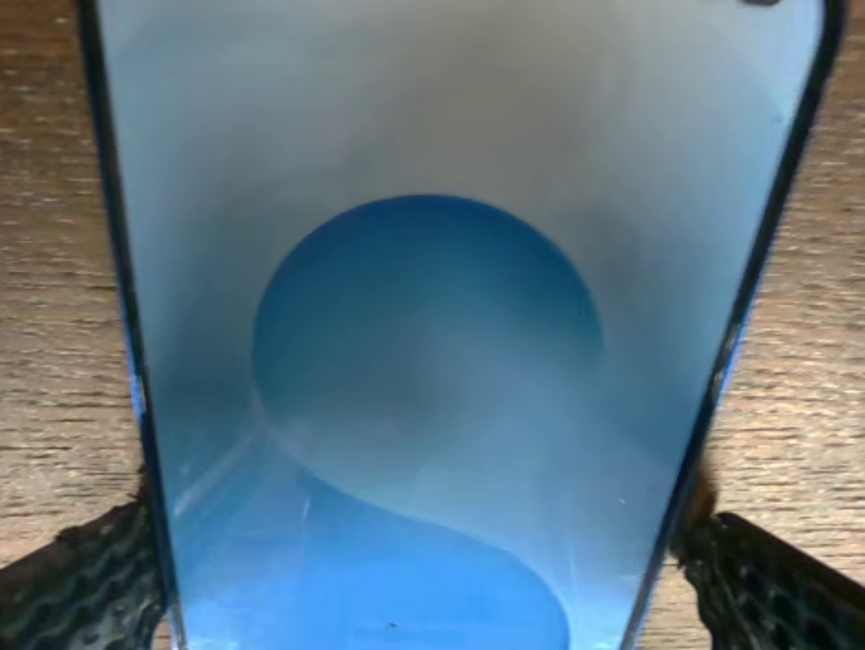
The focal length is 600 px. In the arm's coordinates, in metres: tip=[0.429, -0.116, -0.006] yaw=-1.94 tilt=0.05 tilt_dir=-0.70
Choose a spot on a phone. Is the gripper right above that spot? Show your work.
Phone: pixel (448, 192)
Going straight down, the gripper lands at: (437, 540)
Gap right in the picture: about 0.001 m
Gap up in the picture: about 0.056 m
Picture right, in the arm's axes = (cos(yaw), sin(yaw)) = (cos(-1.94), sin(-1.94)) = (-0.361, -0.933)
Picture up, in the arm's axes = (-sin(yaw), cos(yaw)) = (0.933, -0.361)
Move = gap right * picture right + gap up * picture up = 0.001 * (-0.361, -0.933) + 0.056 * (0.933, -0.361) = (0.052, -0.021) m
Goal = tip + move = (0.429, -0.116) + (0.052, -0.021) = (0.481, -0.137) m
Length of the move = sqrt(0.052^2 + (-0.021)^2) = 0.056 m
Lined up (within 0.02 m)? 0.056 >= 0.02, so no
